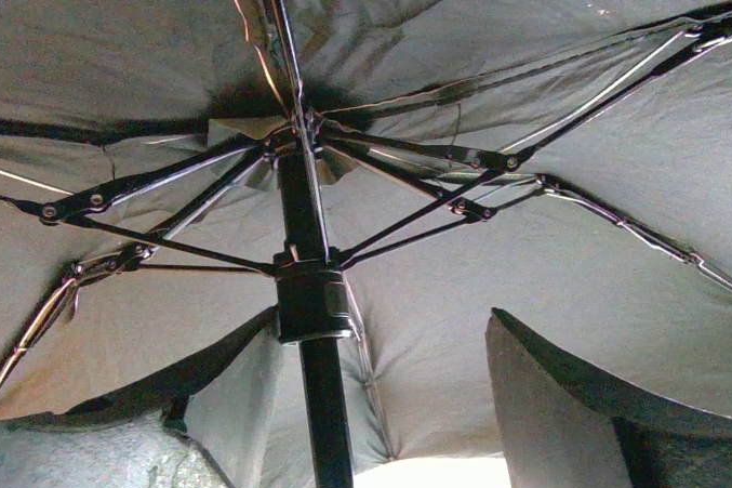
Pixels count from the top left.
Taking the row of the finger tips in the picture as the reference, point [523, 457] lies below it.
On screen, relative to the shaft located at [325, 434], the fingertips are higher.
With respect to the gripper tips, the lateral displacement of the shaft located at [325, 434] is 16 mm to the left.
